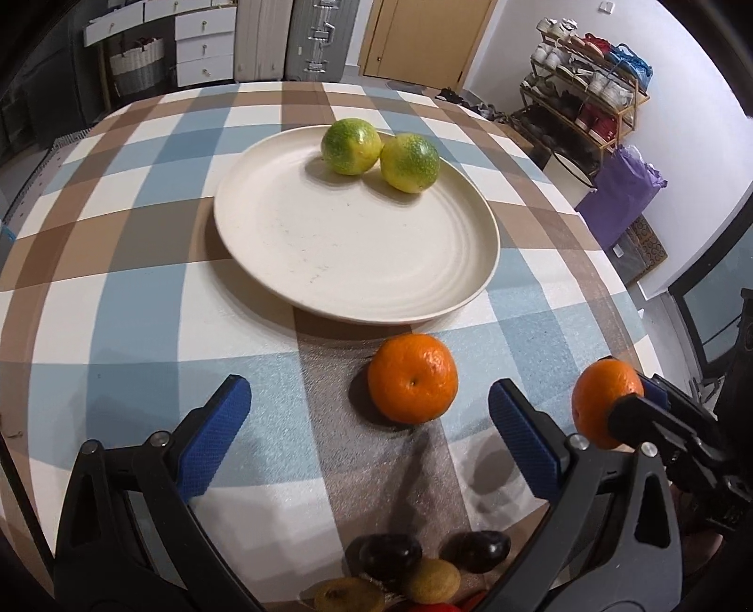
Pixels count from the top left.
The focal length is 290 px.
What's the grasp width for the loose orange in centimeters? A rough figure will do.
4
I'd like to know the distance between the loose orange @ column 413, row 379 and the cream plate @ column 292, row 245. Report lengths in centimeters. A rough figure will do.
11
Camera-to-loose orange range in centimeters? A rough figure will do.
12
